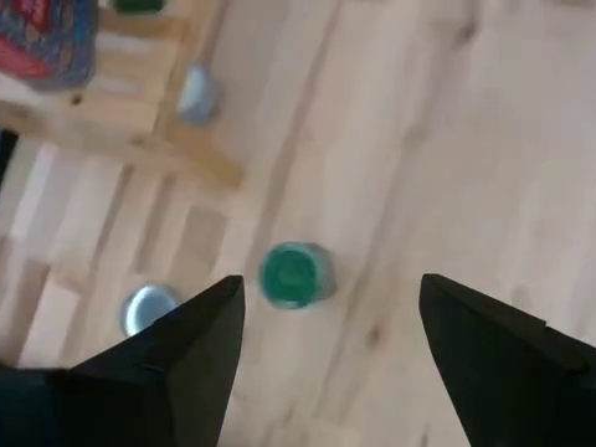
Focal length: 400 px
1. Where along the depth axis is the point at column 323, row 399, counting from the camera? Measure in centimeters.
Somewhere near 35.2 cm.
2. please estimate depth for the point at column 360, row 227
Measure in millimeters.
Estimated at 369 mm.
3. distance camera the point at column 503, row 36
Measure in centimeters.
Estimated at 37.3 cm.
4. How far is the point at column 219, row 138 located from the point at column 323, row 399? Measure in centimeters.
They're about 26.5 cm apart.
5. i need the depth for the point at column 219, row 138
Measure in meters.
That's 0.402 m.
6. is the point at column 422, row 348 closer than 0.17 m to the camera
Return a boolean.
False
